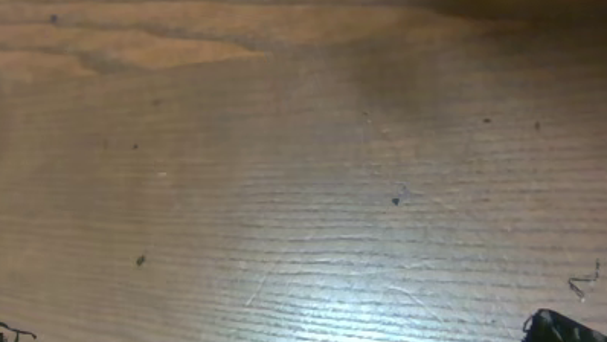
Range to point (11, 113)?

About 26.9 cm from the camera.

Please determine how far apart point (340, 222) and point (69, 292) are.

Around 16.0 cm, point to point.

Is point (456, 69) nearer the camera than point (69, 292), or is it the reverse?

Point (456, 69) is nearer the lens.

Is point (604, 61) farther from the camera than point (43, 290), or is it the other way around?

Probably point (43, 290).

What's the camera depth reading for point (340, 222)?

I'd say 21.4 cm.

